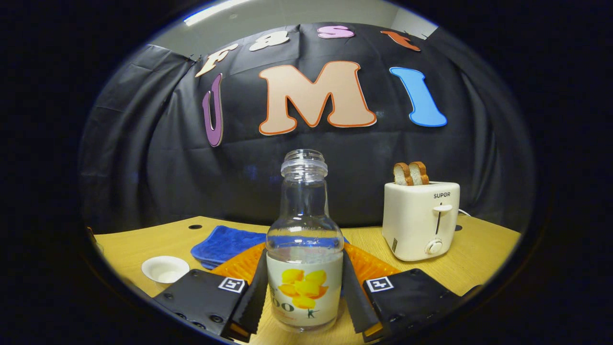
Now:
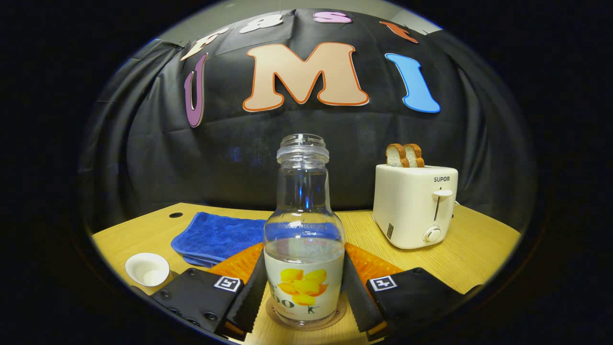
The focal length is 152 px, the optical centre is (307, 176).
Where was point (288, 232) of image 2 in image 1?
moved
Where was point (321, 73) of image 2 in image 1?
[329, 94]
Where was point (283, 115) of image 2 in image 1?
[296, 138]
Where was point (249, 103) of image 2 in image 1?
[265, 127]
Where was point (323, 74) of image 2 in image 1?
[332, 95]
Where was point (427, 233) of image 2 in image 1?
[429, 245]
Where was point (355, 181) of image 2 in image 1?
[366, 199]
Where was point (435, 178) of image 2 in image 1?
[435, 194]
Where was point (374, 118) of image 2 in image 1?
[382, 137]
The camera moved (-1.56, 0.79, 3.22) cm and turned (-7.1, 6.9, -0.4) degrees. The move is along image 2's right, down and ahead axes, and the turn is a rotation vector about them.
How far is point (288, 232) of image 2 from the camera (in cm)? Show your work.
In image 1: it moved, so can't triangulate
Depth ≈ 9.0 cm
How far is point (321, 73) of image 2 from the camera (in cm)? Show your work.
In image 1: (329, 94)
Lens distortion: too large to triangulate
Depth ≈ 35.9 cm
